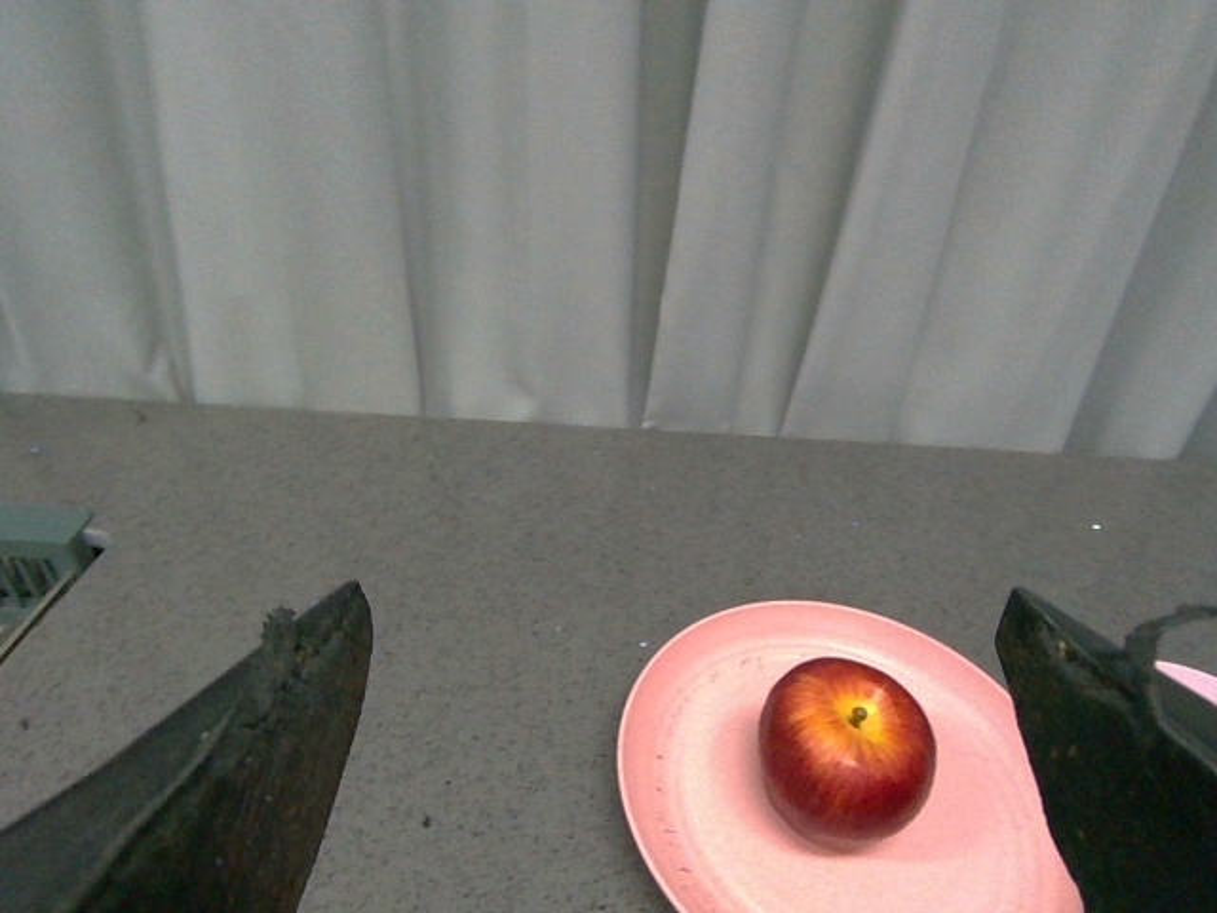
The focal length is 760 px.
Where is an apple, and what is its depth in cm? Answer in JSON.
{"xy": [847, 737], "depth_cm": 33.7}
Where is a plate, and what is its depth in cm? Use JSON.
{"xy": [978, 851], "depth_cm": 36.5}
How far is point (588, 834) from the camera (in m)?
0.370
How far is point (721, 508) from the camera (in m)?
0.604
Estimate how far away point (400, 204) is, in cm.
60.2
